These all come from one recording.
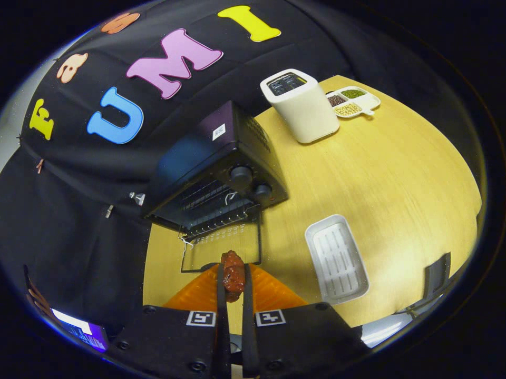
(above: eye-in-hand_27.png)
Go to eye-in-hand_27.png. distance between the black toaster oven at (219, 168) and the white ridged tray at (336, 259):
0.257 metres.
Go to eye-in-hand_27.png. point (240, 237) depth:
0.391 metres.
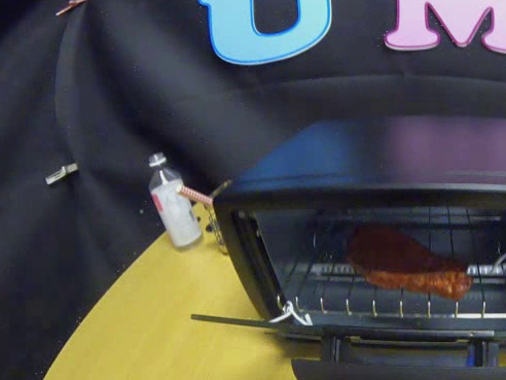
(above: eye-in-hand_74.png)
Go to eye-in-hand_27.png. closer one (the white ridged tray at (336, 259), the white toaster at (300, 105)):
The white ridged tray.
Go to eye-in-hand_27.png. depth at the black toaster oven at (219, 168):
0.257 metres.
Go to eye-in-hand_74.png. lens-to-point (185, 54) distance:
0.790 metres.
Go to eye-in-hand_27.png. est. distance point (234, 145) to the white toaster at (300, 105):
0.184 metres.
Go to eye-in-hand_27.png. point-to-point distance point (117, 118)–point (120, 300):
1.209 metres.
